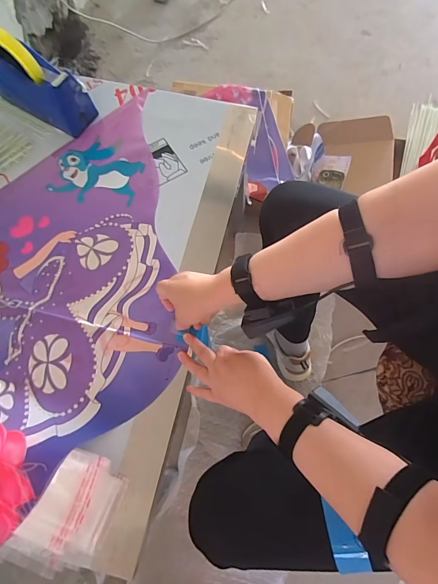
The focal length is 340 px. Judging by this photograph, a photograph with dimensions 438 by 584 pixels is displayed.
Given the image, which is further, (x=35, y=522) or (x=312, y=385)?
(x=312, y=385)

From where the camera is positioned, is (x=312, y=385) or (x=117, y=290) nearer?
(x=117, y=290)

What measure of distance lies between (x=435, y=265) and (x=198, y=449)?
75.3 centimetres

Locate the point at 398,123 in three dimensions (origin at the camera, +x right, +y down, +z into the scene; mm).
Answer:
(622, -575, 1152)

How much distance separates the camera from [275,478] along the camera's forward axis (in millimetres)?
478

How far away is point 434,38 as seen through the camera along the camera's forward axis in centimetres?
126.8

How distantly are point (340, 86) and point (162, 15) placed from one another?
2.396ft

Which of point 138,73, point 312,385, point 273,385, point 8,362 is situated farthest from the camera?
point 138,73

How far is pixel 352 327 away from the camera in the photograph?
37.52 inches

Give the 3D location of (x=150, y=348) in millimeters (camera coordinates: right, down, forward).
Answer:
(-103, 89, 520)

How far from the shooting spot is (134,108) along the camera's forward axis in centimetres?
66.8

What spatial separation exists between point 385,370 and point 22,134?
76.0 centimetres

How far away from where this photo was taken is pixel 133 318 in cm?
54.0

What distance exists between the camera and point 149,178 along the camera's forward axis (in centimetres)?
61.6

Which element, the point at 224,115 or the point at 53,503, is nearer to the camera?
the point at 53,503

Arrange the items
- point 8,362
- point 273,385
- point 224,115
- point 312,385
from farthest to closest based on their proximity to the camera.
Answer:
point 312,385 → point 224,115 → point 8,362 → point 273,385

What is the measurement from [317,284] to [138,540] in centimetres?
40.1

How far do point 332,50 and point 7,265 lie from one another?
1.369 m

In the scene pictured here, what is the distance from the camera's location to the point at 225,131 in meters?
0.644

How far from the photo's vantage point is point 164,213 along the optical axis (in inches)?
23.21

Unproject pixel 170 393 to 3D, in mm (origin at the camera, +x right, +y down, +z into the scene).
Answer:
(-70, 153, 499)

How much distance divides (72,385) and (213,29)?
1410 mm

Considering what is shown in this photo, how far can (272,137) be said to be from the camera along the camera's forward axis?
102.2 centimetres
